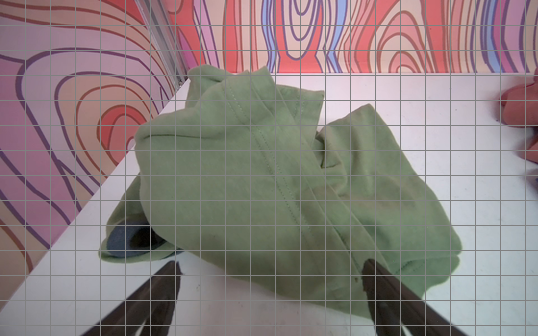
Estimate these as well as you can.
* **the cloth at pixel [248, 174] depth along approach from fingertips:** 6.0 centimeters.
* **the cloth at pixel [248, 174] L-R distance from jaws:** Left: 1.5 centimeters.
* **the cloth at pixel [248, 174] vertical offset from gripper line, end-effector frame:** Up: 2.0 centimeters.
